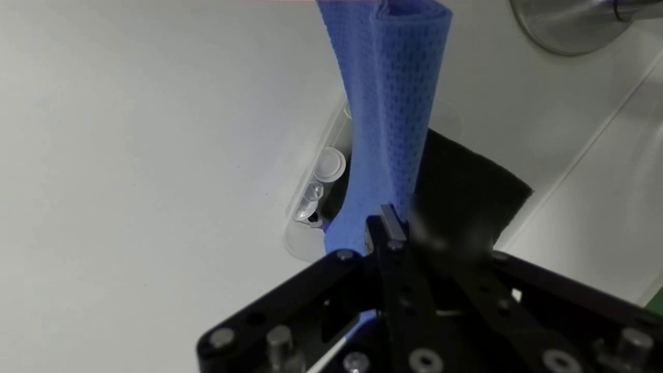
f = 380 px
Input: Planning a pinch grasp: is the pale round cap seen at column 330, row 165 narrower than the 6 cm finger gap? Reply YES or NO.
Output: YES
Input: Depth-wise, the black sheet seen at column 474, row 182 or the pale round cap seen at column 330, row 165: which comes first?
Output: the black sheet
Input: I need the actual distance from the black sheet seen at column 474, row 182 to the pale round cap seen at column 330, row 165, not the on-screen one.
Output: roughly 121 mm
